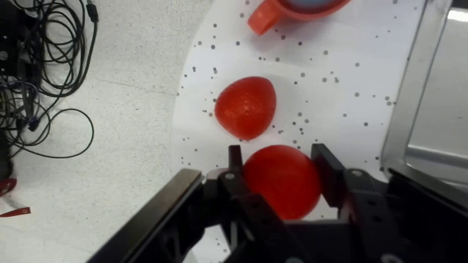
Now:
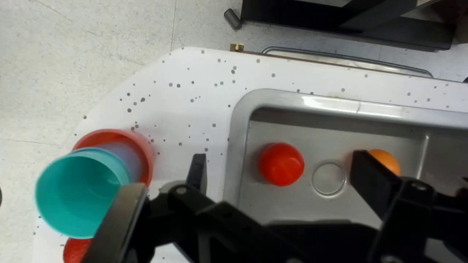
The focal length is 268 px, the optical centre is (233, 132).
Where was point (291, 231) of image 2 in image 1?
on the gripper
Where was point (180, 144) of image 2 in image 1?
out of view
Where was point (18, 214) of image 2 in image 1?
[106, 152]
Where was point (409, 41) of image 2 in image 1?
out of view
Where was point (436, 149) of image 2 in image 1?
out of view
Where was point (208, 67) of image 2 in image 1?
out of view
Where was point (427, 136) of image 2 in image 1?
out of view
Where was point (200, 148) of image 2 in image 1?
[387, 1]
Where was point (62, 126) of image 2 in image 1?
[150, 71]
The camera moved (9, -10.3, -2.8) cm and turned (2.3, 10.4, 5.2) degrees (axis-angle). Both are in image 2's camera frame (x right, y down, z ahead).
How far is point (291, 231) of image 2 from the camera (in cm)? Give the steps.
In image 1: it moves with the camera, so can't triangulate
Depth by eye ≈ 9.3 cm
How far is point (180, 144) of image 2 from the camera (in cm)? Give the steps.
In image 1: out of view, so can't triangulate
Depth by eye ≈ 22.9 cm
